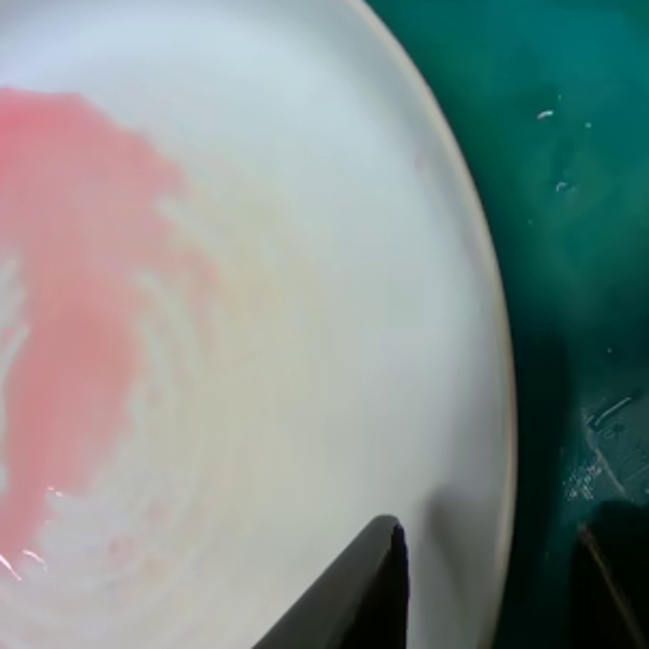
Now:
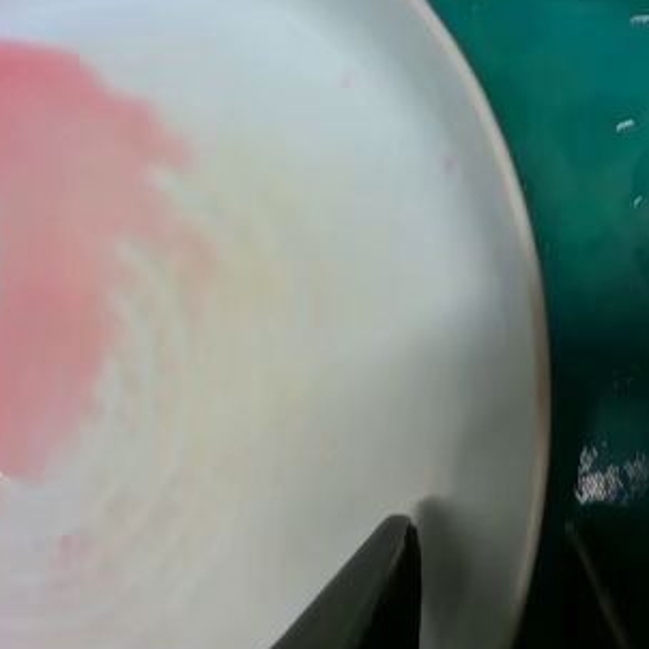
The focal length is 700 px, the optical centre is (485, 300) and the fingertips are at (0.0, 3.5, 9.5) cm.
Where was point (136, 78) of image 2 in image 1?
[133, 111]
